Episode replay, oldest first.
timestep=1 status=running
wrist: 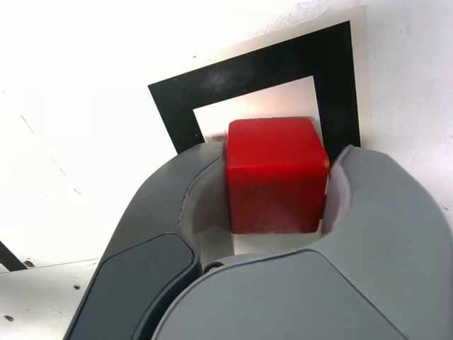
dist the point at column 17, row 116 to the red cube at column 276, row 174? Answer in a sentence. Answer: The distance separating the point at column 17, row 116 and the red cube at column 276, row 174 is roughly 5.9 in.
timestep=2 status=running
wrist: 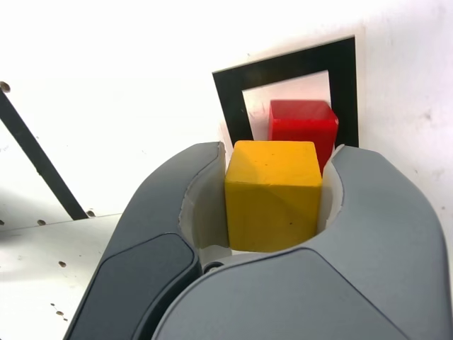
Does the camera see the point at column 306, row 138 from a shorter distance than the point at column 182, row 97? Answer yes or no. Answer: yes
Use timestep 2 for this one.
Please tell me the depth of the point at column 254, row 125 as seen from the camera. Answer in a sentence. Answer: The estimated depth of the point at column 254, row 125 from the camera is 8.5 in.
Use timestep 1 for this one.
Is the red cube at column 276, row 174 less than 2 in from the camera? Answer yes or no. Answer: no
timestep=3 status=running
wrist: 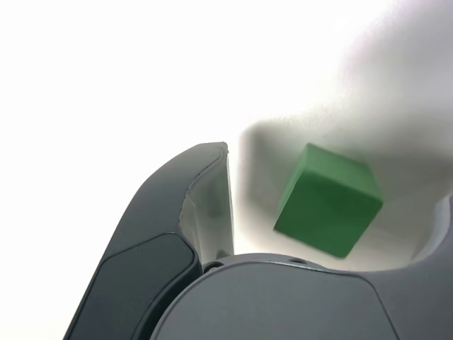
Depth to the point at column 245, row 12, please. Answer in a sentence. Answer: The scene depth at the point at column 245, row 12 is 5.4 in.
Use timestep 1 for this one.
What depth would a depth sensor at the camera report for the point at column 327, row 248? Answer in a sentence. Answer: In camera coordinates, the point at column 327, row 248 has a depth of 2.5 in.
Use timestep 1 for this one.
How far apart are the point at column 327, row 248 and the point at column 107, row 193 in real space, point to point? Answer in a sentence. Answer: A straight line from the point at column 327, row 248 to the point at column 107, row 193 would be 6.0 in long.
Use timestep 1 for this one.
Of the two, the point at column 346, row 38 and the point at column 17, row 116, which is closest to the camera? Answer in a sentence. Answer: Of the two, the point at column 346, row 38 and the point at column 17, row 116, the one nearest the camera is the point at column 346, row 38.
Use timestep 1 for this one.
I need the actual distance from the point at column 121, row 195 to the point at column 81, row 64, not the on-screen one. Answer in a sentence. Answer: The point at column 121, row 195 and the point at column 81, row 64 are 3.2 in apart.
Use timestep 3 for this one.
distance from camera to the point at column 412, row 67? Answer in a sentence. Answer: The distance from the camera to the point at column 412, row 67 is 5.0 in.
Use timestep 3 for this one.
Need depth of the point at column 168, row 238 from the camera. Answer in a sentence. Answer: The estimated depth of the point at column 168, row 238 from the camera is 2.9 in.
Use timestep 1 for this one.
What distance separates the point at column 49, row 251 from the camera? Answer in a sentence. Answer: Relative to the camera, the point at column 49, row 251 sits at a depth of 8.5 in.
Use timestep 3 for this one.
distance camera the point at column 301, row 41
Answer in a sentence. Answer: The estimated depth of the point at column 301, row 41 from the camera is 5.3 in.
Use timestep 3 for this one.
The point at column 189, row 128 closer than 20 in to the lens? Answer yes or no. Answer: yes
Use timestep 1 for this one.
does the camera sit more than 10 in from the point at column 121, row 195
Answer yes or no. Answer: no
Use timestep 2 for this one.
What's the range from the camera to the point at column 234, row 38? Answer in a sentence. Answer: From the lens, the point at column 234, row 38 is about 7.3 in away.
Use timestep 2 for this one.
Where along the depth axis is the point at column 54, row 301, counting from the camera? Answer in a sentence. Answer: The point at column 54, row 301 lies at roughly 15.2 in from the camera.
